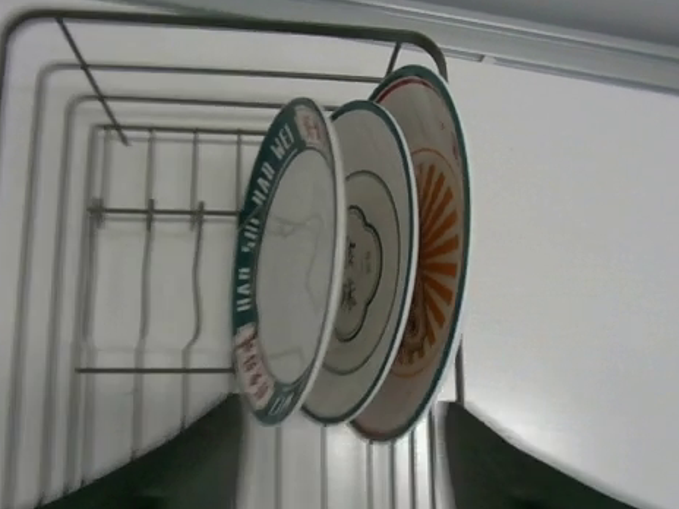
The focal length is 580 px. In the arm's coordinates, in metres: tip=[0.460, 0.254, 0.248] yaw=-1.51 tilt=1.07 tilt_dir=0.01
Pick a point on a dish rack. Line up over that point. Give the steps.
Dish rack: at (128, 117)
Where the gripper would land: (309, 437)
Offset right in the picture ≈ -0.136 m
Offset up in the picture ≈ 0.233 m
Picture right, in the arm's axes = (cos(yaw), sin(yaw)) = (cos(-1.51), sin(-1.51)) = (0.061, -0.998)
Picture up, in the arm's axes = (-sin(yaw), cos(yaw)) = (0.998, 0.061)
Move = offset right * picture right + offset up * picture up = -0.136 * (0.061, -0.998) + 0.233 * (0.998, 0.061) = (0.224, 0.150) m
Goal = tip + move = (0.460, 0.254) + (0.224, 0.150) = (0.684, 0.404) m
Distance to move = sqrt(0.224^2 + 0.150^2) = 0.270 m
Lined up to begin with (within 0.02 m)? 0.270 >= 0.02, so no
